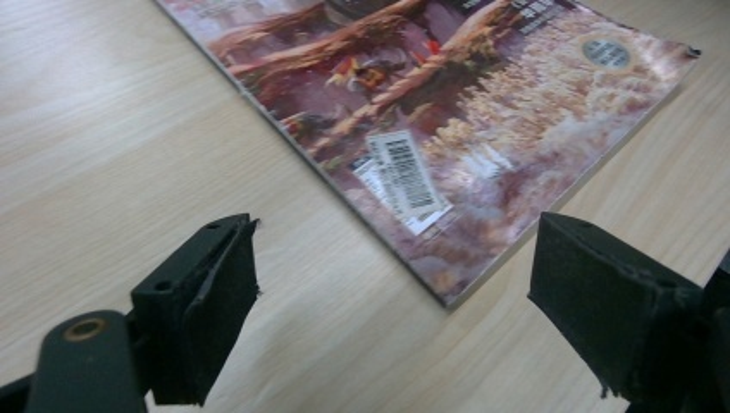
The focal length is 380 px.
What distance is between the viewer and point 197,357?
0.07 meters

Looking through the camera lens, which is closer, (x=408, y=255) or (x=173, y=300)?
(x=173, y=300)

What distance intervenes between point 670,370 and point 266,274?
11.0 cm

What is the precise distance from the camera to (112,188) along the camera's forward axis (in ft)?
0.47

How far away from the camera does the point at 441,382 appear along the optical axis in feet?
0.39

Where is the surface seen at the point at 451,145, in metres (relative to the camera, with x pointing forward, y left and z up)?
(0.157, -0.036, 0.026)

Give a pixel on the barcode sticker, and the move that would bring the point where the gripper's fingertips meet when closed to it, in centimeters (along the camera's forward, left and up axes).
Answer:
(402,176), offset (3.4, -0.5, 2.0)

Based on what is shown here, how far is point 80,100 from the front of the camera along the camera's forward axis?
16.5 cm

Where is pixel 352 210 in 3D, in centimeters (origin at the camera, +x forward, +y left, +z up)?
(14.5, 0.5, -0.1)

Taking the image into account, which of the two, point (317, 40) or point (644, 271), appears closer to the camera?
point (644, 271)

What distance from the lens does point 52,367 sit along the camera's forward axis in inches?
2.08

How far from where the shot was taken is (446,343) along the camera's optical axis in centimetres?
12.3

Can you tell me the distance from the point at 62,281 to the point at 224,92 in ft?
0.32

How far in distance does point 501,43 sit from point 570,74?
38mm

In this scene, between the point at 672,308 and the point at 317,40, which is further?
the point at 317,40

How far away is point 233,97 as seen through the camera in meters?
0.17

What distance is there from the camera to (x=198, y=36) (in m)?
0.18

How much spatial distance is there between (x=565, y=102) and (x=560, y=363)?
0.12m
